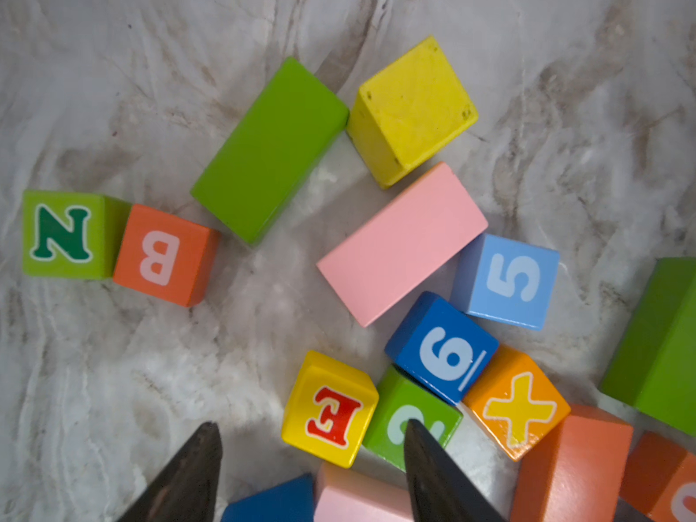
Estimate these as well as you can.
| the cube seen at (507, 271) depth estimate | 11cm. |
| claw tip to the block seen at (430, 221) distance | 8cm. |
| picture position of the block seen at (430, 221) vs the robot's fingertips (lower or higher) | Higher. |
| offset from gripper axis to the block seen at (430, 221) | Right: 4cm / up: 5cm. |
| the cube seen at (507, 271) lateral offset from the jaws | Right: 7cm. |
